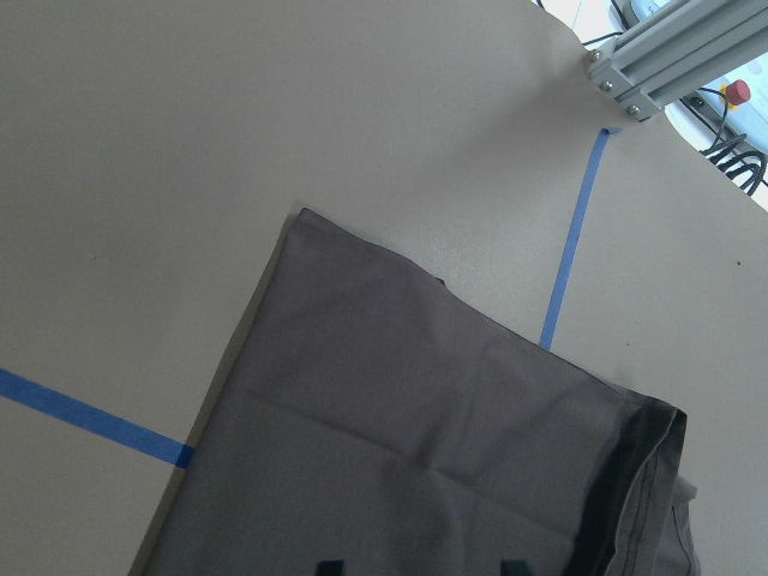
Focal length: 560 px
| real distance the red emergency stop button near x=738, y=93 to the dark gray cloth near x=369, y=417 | 62.3 cm |
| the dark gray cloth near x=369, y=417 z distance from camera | 31.2 cm |
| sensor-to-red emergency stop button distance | 65.2 cm |
